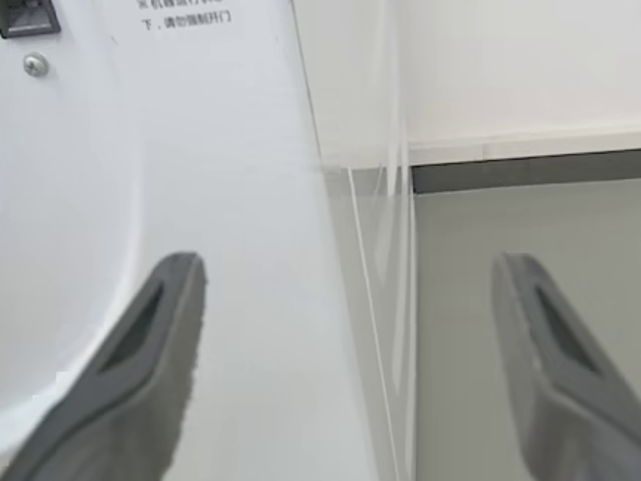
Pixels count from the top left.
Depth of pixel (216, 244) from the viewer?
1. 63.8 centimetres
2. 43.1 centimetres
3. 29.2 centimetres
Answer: 3
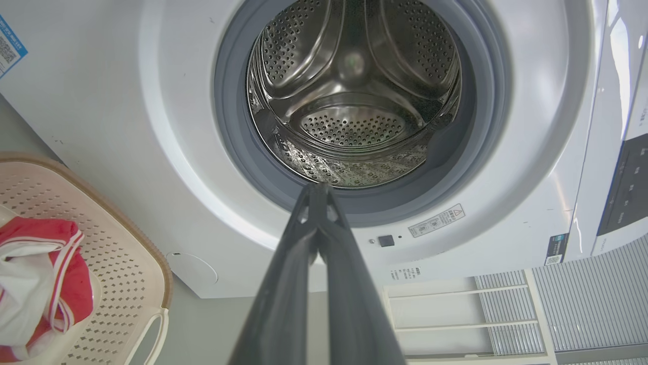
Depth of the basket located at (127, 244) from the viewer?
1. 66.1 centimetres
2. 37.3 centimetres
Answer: 2
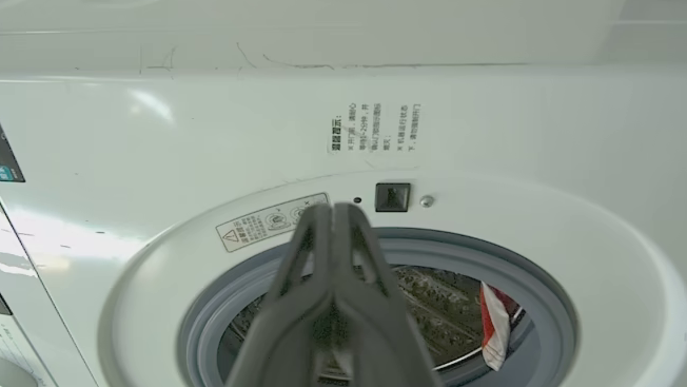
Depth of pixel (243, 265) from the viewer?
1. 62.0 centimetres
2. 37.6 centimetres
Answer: 2
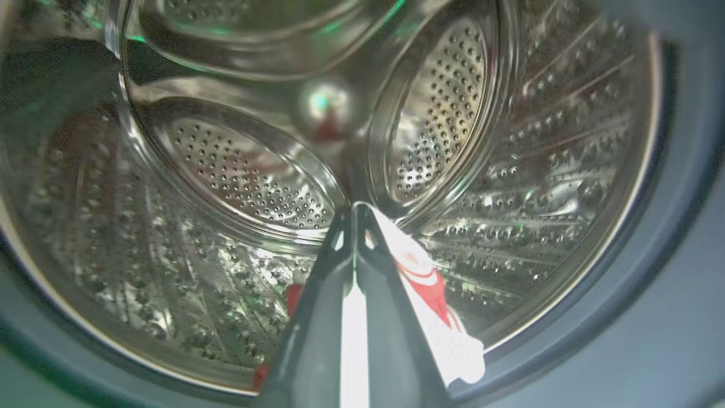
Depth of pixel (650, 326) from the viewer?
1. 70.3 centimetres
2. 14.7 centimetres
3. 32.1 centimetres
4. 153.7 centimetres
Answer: 2
